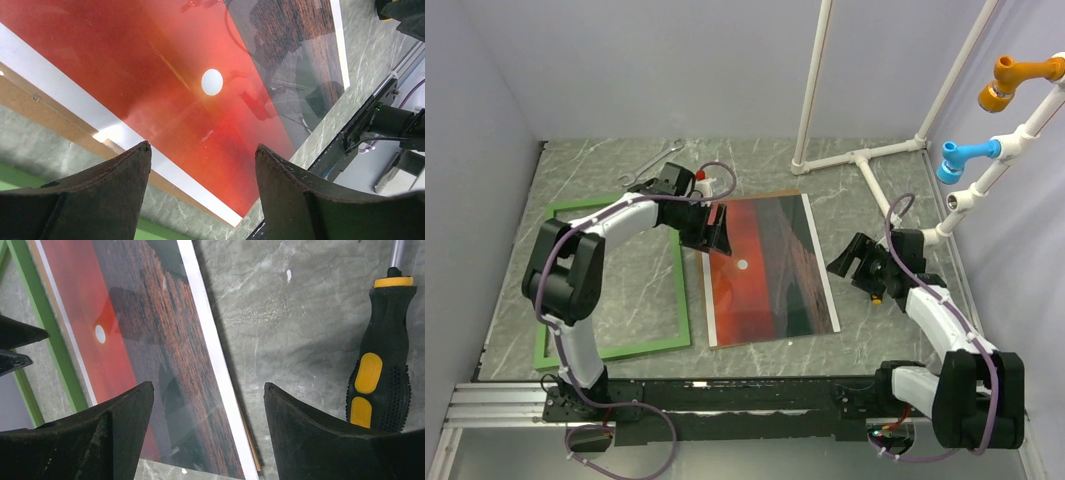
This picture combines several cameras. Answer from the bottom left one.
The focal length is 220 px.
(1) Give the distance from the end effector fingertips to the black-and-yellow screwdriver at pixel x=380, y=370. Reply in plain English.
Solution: Straight-line range from the fingertips to the black-and-yellow screwdriver at pixel x=380, y=370: 0.102 m.
